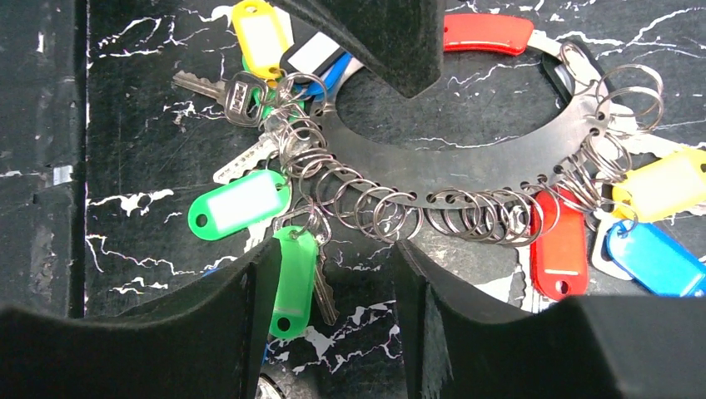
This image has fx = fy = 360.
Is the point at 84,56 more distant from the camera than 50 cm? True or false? false
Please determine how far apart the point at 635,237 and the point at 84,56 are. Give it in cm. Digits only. 28.2
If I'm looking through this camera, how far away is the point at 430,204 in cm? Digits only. 15.9
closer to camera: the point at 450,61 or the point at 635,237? point at 635,237
